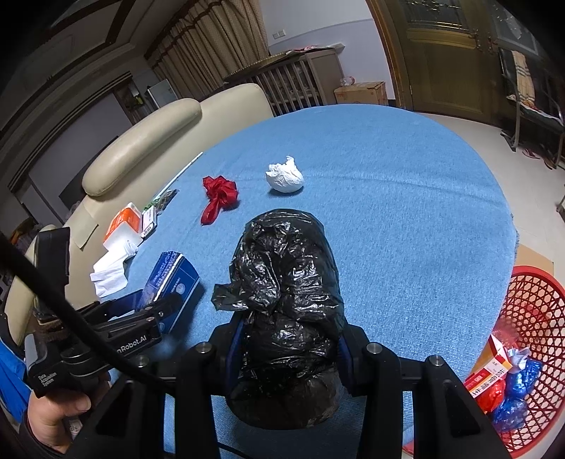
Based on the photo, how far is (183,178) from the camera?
0.598 m

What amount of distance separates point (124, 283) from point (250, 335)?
1.292ft

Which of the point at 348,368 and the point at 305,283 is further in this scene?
the point at 305,283

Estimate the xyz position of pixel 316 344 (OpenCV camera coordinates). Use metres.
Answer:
(0.014, 0.044, 0.094)

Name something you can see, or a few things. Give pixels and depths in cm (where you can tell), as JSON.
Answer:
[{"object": "red mesh basket", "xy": [530, 311]}, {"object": "crumpled black plastic bag", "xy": [286, 304], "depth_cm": 10.1}, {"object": "white crumpled paper ball", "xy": [284, 177], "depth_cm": 28.8}]

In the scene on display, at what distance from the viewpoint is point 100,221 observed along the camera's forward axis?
1.686ft

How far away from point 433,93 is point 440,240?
248.9 cm

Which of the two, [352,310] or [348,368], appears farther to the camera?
[352,310]

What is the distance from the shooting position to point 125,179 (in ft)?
1.793

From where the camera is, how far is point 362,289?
18.3cm

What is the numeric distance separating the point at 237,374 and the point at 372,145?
391 mm

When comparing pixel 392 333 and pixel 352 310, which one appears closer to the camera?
pixel 392 333

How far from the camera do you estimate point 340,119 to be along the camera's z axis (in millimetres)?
468

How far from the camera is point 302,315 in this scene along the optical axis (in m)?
0.096

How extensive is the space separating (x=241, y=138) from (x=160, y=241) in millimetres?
439

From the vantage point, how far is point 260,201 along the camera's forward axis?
33.4 centimetres

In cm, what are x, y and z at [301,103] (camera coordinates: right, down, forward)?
(15.0, -145.6, 182.9)

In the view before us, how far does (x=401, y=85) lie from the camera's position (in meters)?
1.576
